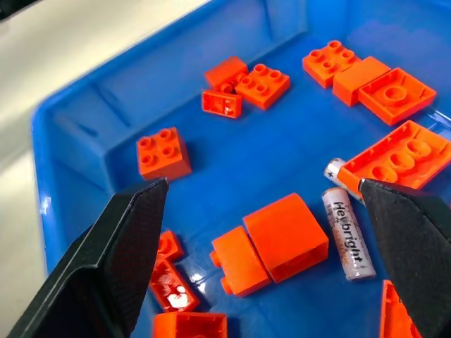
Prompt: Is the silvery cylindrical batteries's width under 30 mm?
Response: Yep

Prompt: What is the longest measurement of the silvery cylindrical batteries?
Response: 48 mm

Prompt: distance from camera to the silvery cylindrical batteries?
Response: 144 mm

